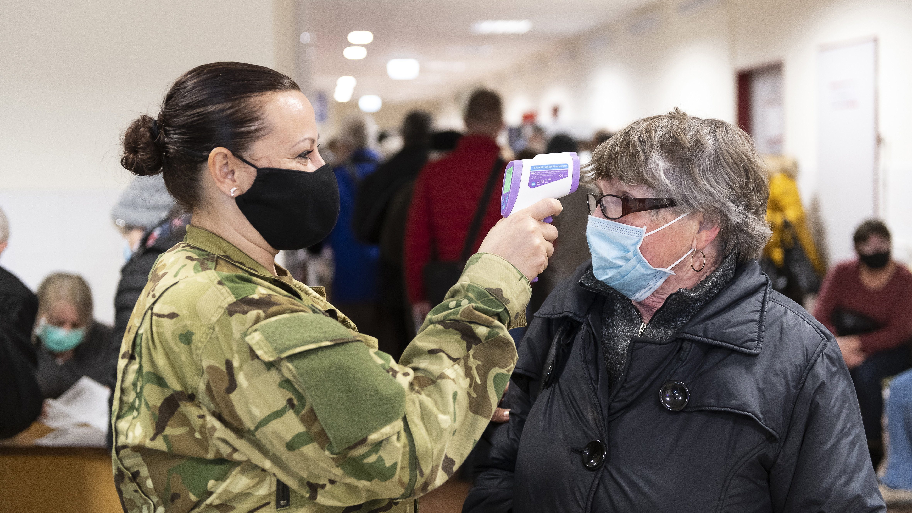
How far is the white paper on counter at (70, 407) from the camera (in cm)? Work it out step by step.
Opposite edges: (40, 416), (109, 416)
Actual size ≈ 27.3 cm
Size in the image = 109 − 40 = 69 px
Focal length ≈ 730 px
Depth = focal length × actual size ÷ size in the image = 730 × 27.3 ÷ 69 = 288.8 cm
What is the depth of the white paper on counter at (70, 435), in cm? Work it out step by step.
Opposite edges: (35, 439), (105, 440)
Actual size ≈ 26.3 cm
Size in the image = √((105 − 35)² + (440 − 439)²) = 70 px
Depth = focal length × actual size ÷ size in the image = 730 × 26.3 ÷ 70 = 274.3 cm
